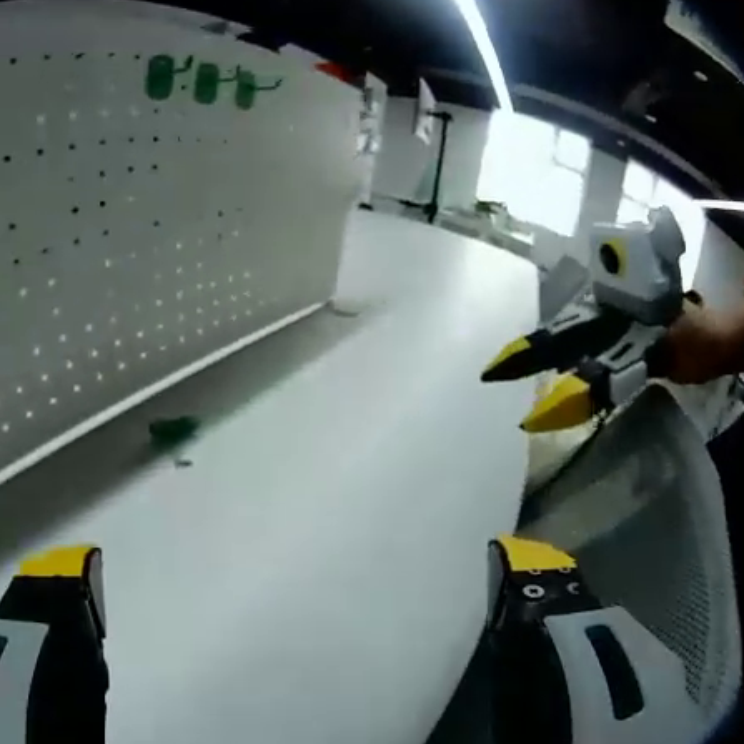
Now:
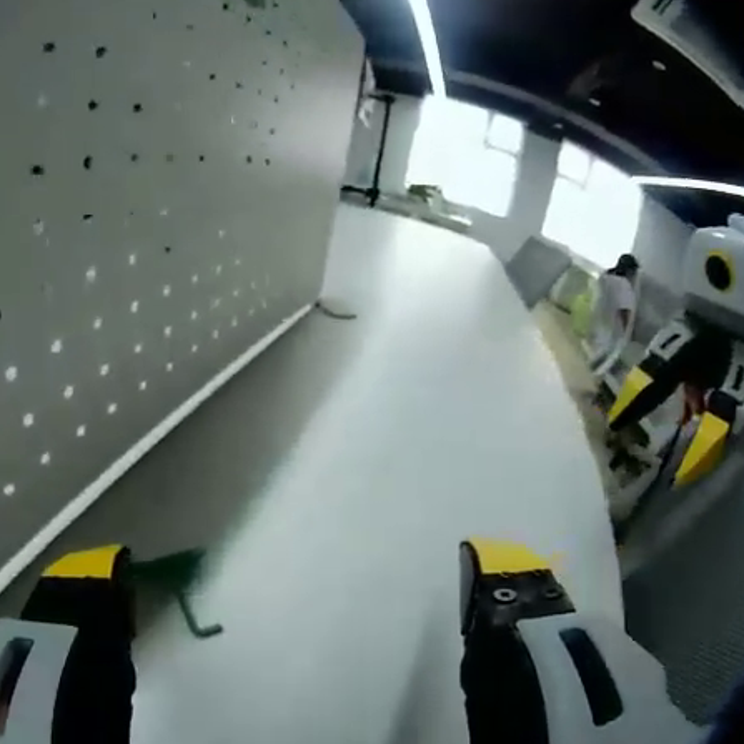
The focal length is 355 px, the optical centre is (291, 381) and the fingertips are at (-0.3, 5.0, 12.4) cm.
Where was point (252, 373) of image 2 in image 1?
[244, 356]
